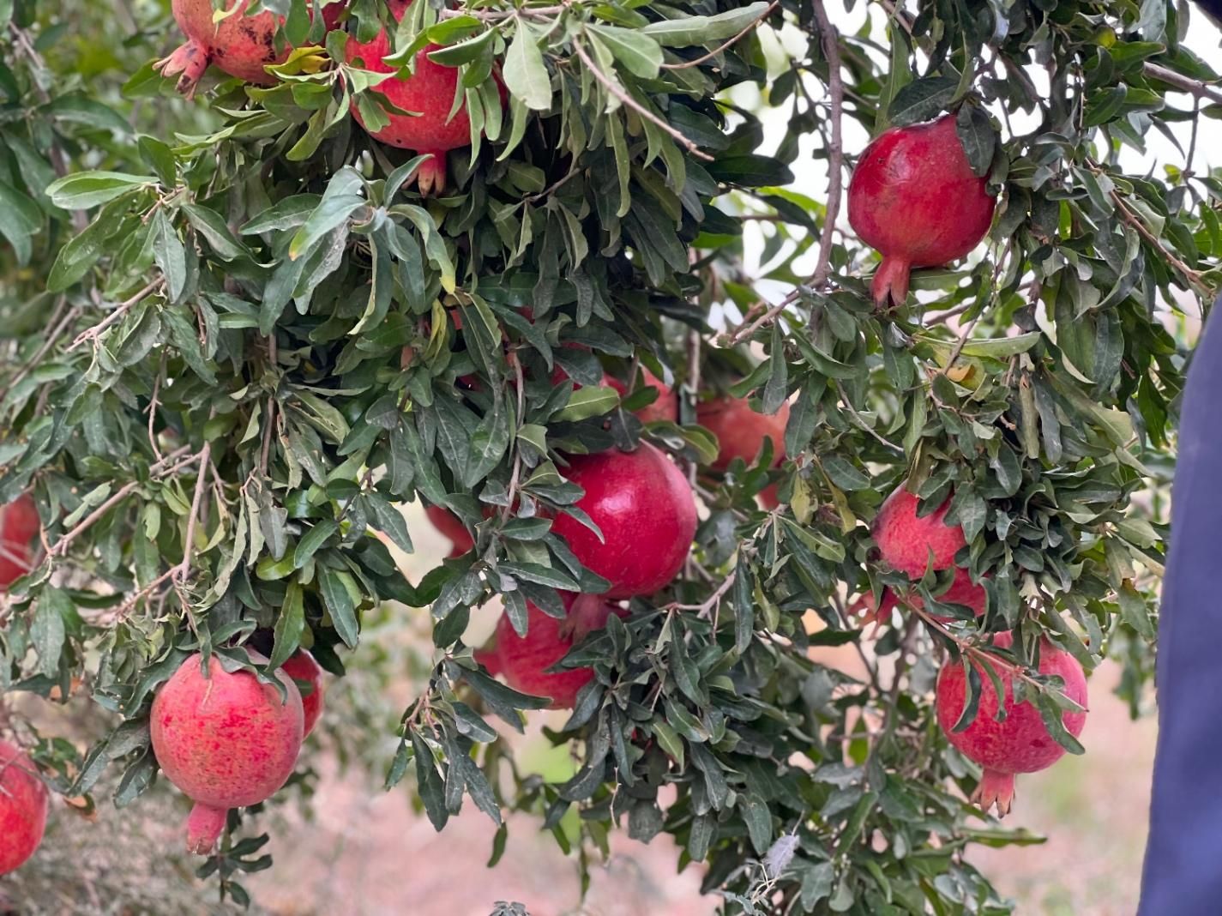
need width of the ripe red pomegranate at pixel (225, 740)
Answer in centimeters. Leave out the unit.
8.2

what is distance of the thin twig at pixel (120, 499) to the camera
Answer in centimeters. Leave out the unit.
104.9

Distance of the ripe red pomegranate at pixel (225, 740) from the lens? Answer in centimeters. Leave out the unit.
97.1

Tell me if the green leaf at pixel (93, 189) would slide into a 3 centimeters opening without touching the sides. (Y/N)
Y

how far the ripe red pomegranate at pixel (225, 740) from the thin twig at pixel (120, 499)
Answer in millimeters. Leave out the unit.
170

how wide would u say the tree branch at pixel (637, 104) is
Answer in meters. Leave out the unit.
0.004

